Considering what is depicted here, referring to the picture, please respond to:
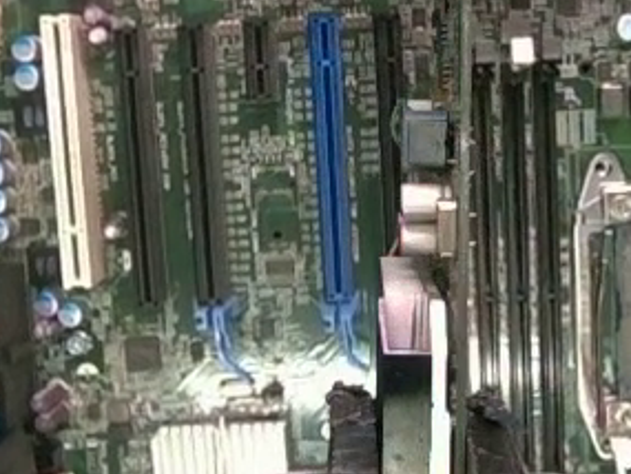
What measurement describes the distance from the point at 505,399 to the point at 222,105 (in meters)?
0.134

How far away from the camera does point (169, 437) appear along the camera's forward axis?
0.300 meters

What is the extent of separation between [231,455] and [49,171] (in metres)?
0.111

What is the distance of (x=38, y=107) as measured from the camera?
11.09 inches

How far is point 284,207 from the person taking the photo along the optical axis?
11.22 inches

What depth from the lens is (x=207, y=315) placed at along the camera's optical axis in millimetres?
284

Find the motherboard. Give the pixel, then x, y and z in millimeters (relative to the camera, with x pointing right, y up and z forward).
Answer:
[246,52], at (-21, 58, 269)

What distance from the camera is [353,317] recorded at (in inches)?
11.36

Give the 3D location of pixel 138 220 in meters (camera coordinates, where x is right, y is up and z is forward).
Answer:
(-0.056, 0.006, 0.284)

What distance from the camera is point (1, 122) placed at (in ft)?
0.939

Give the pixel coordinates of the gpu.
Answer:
(417, 273)

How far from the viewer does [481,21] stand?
269 millimetres

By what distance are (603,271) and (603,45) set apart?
73 mm

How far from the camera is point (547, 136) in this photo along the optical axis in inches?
10.68

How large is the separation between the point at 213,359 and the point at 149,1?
4.68 inches

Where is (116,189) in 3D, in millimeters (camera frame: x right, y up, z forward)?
(-64, 16, 287)
